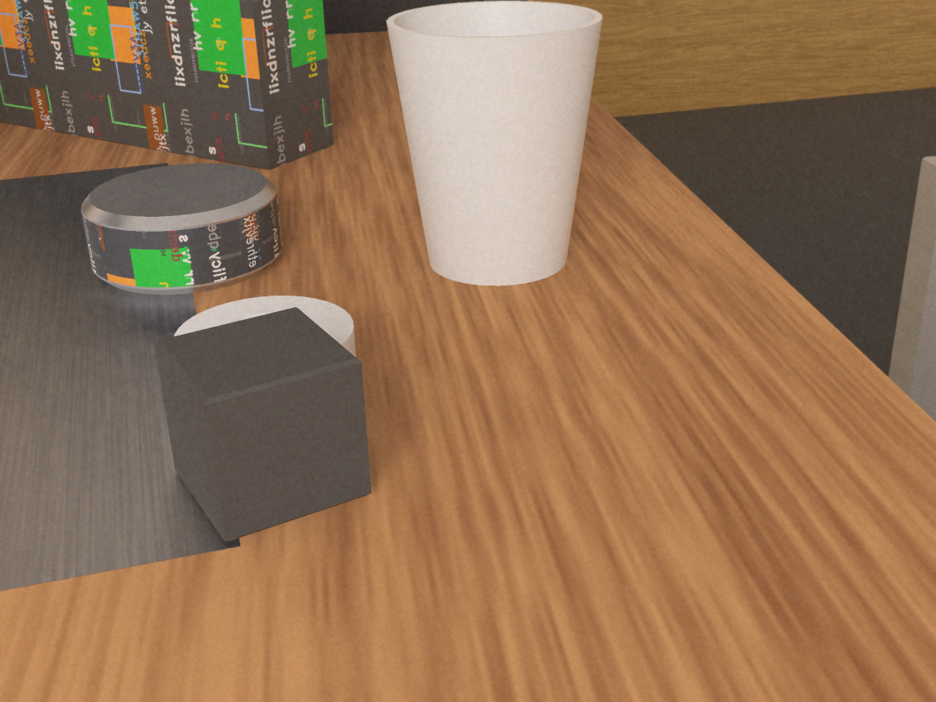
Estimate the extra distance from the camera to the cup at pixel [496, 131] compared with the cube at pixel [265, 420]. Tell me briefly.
136 mm.

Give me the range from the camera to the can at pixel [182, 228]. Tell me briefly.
Depth: 464 mm.

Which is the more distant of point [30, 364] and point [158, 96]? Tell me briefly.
Point [158, 96] is further.

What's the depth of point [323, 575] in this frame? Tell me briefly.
301 mm or so.

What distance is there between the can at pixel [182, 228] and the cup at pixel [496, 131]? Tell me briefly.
That's roughly 136 mm.

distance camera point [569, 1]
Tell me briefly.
Its depth is about 3941 mm.

